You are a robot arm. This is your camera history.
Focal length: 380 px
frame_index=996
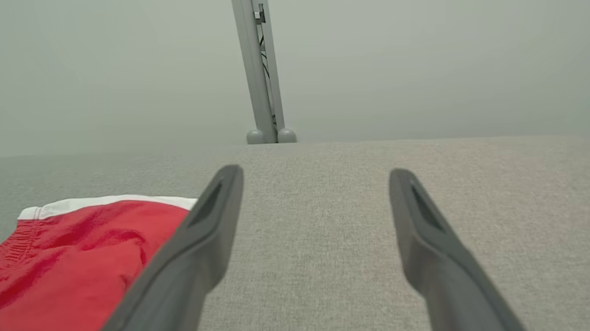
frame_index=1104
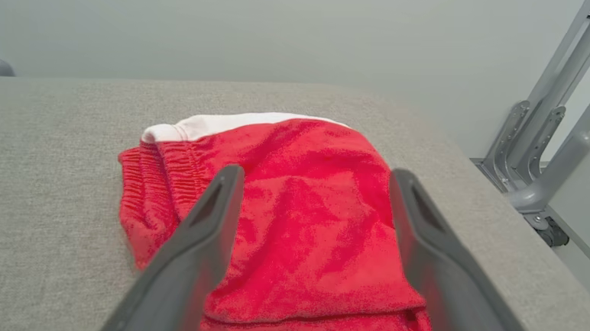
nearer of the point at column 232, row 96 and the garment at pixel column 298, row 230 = The garment at pixel column 298, row 230
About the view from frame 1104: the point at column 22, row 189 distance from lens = 21 cm
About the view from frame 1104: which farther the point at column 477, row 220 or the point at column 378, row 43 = The point at column 378, row 43
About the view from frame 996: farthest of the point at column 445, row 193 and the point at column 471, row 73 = The point at column 471, row 73
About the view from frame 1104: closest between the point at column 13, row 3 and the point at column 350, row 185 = The point at column 350, row 185
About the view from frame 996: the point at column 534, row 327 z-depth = 23 cm
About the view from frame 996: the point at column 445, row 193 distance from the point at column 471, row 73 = 41 cm
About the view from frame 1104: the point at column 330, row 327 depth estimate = 15 cm
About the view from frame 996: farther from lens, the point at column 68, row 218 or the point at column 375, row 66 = The point at column 375, row 66
